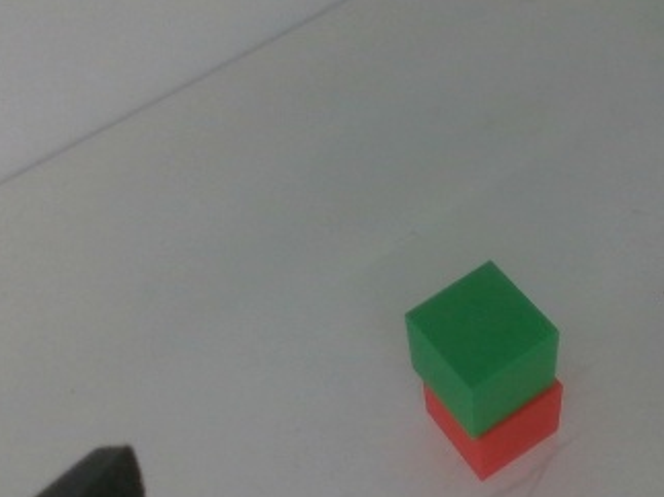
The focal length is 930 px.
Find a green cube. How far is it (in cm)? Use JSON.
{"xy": [484, 339], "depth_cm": 40.7}
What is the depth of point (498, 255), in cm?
56.7
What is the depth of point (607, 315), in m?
0.534
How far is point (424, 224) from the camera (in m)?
0.589
